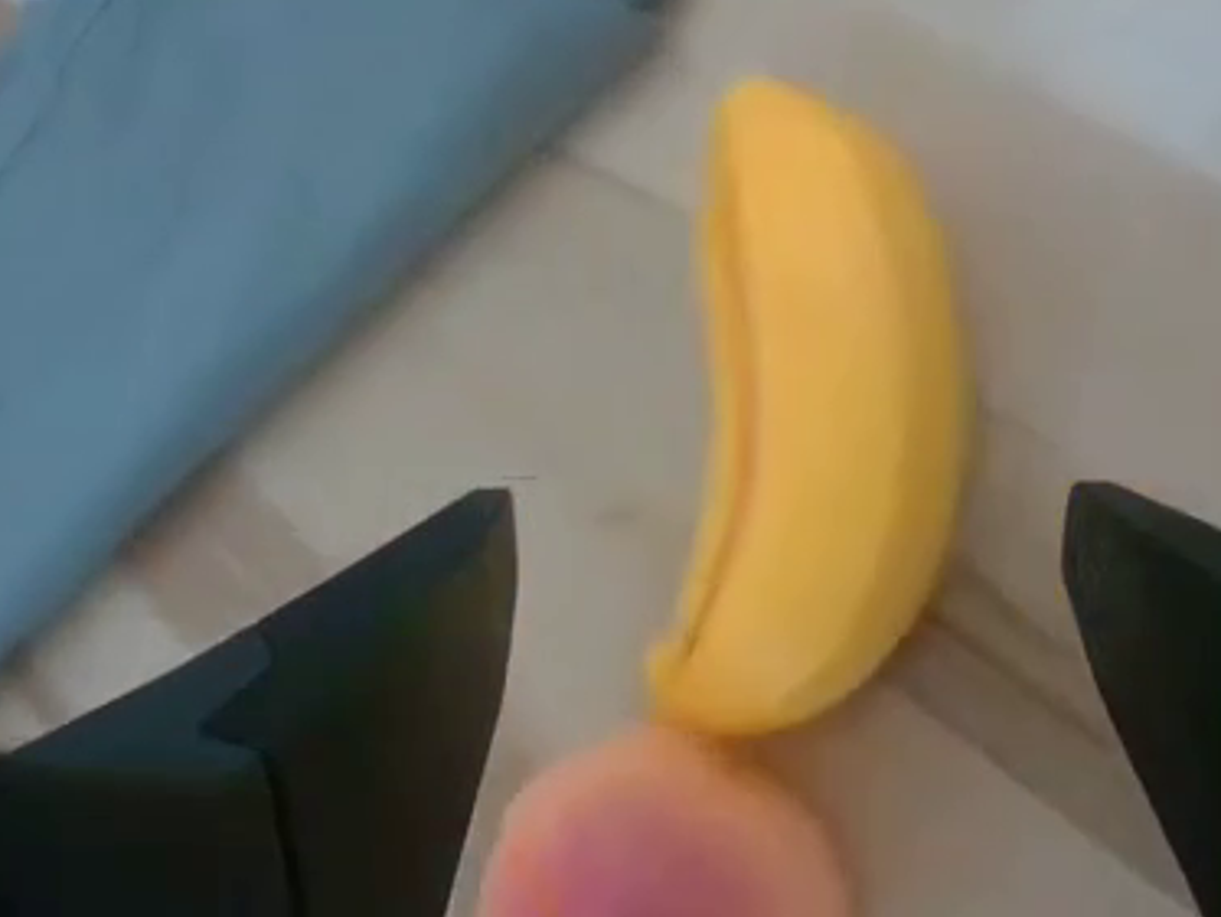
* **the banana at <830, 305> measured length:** 8.3 cm
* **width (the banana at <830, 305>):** 3.4 cm
